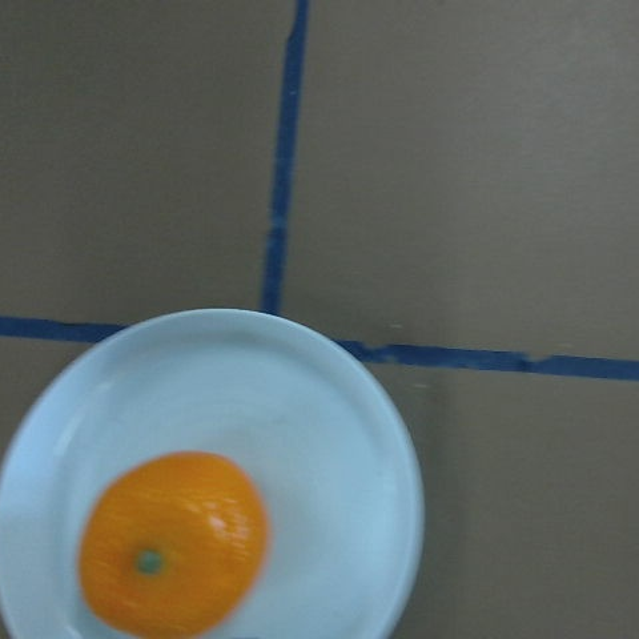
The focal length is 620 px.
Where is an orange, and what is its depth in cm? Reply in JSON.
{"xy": [173, 545], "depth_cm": 25.1}
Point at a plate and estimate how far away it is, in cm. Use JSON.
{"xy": [250, 386], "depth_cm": 29.2}
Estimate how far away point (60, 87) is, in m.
0.317
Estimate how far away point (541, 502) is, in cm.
29.2
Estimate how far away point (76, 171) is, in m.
0.311
